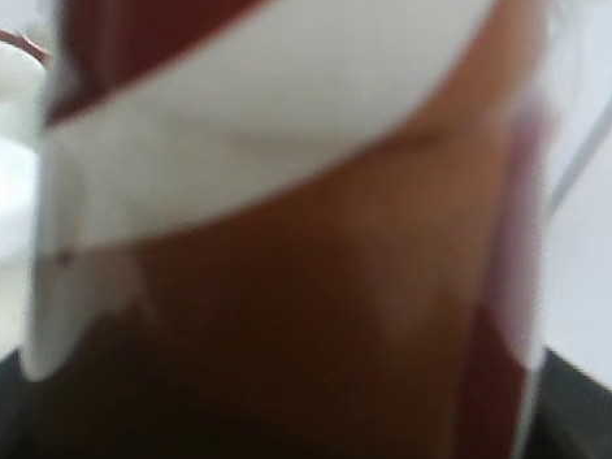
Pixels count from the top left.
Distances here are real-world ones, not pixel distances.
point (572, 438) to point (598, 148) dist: 0.326 metres
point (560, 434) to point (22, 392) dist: 0.064 metres
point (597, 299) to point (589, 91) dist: 0.126 metres
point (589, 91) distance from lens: 0.352 metres
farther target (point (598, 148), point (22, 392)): point (598, 148)
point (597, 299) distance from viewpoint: 0.395 metres
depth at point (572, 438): 0.072 metres
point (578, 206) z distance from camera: 0.378 metres
